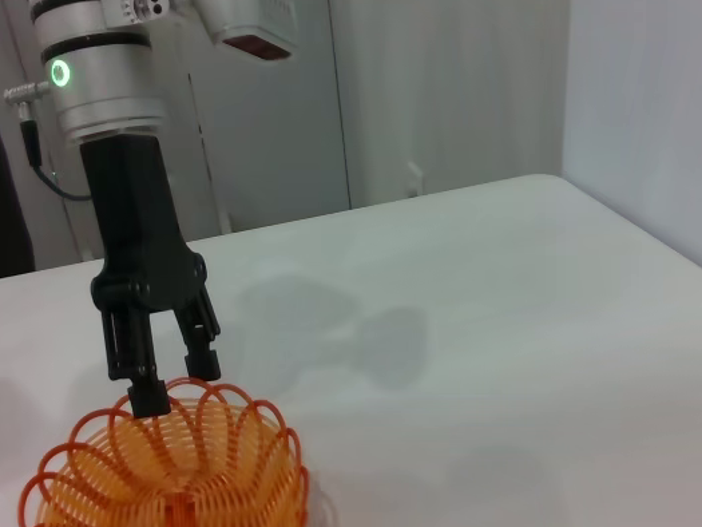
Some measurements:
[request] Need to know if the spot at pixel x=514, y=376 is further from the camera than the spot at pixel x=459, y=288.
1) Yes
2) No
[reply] 2
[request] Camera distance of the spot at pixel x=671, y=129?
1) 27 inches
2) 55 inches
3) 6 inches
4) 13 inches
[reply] 1
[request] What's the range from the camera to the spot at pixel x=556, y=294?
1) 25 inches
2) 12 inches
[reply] 1
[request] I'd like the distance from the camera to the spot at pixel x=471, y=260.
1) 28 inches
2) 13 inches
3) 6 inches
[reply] 1
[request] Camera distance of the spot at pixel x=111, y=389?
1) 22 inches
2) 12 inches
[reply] 1
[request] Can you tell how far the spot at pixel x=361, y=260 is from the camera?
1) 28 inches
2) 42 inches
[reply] 1
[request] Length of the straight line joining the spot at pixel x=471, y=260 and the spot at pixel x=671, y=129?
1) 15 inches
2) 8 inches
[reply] 2
